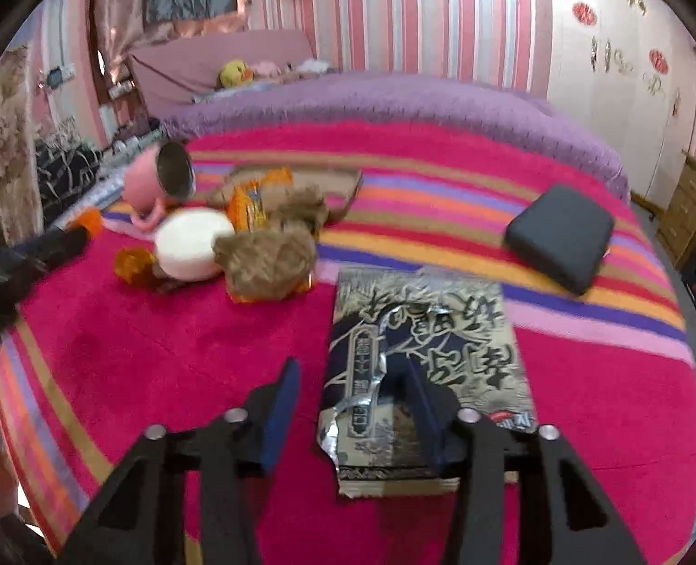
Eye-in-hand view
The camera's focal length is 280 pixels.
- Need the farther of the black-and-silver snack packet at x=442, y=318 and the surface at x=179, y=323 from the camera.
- The surface at x=179, y=323
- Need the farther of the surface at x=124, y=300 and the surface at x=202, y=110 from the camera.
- The surface at x=202, y=110
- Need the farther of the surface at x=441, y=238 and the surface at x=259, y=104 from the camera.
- The surface at x=259, y=104
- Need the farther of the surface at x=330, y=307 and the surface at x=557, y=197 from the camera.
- The surface at x=557, y=197
